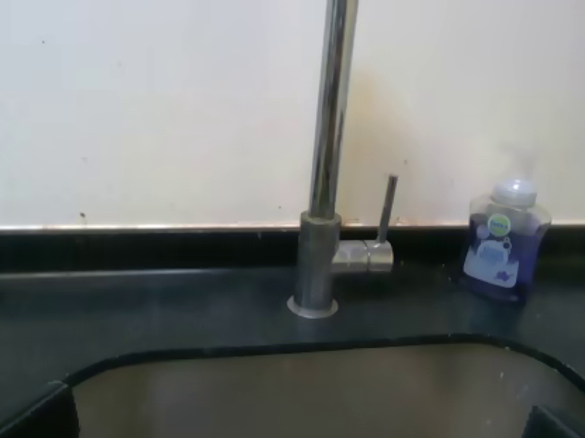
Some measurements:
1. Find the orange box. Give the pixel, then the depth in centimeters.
not in the image
2. Camera distance of the blue soap bottle?
about 48 cm
